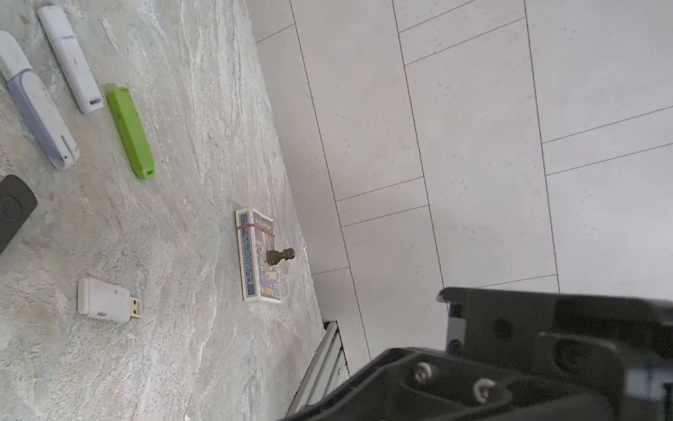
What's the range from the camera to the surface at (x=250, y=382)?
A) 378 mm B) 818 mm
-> A) 378 mm
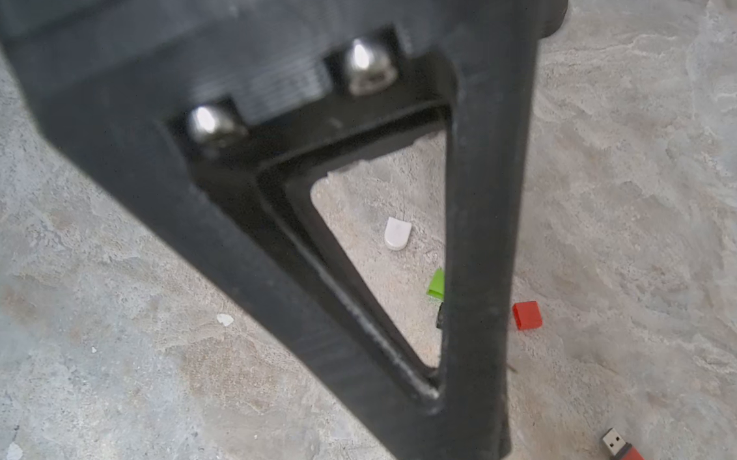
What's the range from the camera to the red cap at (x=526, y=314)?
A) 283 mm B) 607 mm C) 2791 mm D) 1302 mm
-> A) 283 mm
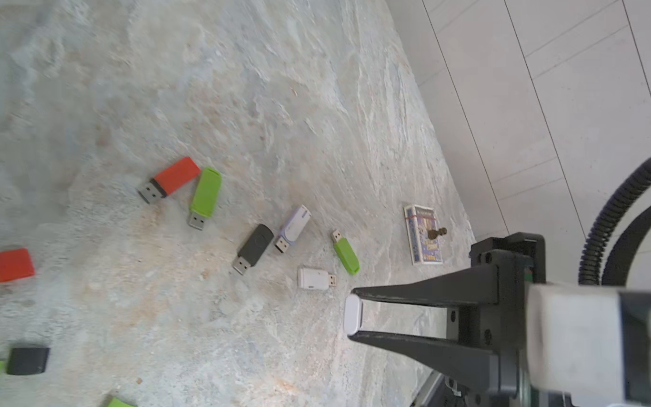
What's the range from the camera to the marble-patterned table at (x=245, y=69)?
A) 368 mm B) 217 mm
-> A) 368 mm
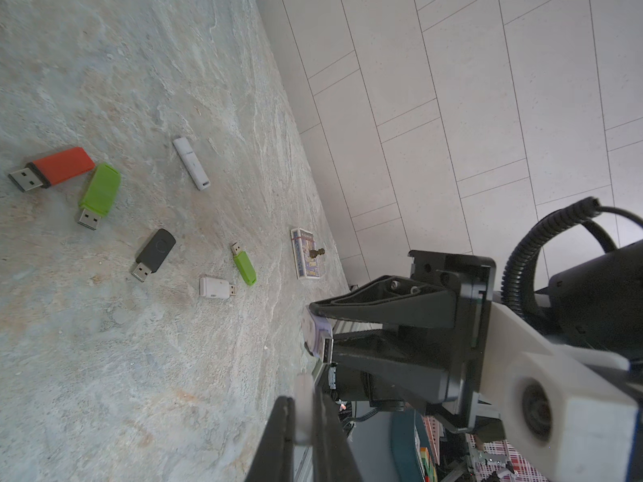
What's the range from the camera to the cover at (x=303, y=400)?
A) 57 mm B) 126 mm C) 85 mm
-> C) 85 mm
